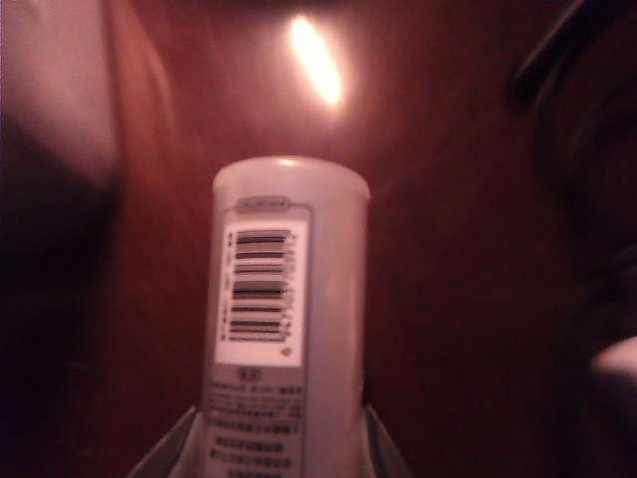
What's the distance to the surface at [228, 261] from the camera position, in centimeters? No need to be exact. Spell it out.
Ten centimetres.

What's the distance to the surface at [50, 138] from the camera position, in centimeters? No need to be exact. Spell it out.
Thirteen centimetres.

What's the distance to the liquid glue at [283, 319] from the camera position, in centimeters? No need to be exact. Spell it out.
Nine centimetres.

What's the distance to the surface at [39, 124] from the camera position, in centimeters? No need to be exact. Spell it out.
Thirteen centimetres.

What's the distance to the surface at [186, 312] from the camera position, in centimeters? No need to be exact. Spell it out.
Seventeen centimetres.

